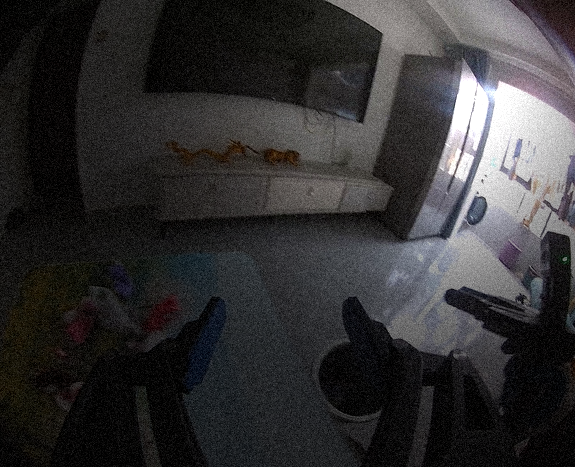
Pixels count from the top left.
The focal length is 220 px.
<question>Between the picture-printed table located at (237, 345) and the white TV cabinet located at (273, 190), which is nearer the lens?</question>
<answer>the picture-printed table</answer>
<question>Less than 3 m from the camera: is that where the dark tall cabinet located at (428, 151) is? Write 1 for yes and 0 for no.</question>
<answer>1</answer>
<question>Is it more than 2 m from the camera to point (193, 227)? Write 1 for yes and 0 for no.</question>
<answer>0</answer>
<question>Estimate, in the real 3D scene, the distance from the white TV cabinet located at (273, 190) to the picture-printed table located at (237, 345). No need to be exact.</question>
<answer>1.1 m</answer>
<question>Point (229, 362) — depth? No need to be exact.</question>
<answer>0.3 m</answer>
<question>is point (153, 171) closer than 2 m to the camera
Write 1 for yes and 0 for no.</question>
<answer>1</answer>
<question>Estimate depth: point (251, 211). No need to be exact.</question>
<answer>1.3 m</answer>
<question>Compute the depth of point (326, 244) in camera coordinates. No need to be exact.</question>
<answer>1.4 m</answer>
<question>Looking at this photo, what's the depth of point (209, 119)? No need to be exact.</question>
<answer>1.1 m</answer>
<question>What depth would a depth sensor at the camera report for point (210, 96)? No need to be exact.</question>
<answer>1.0 m</answer>
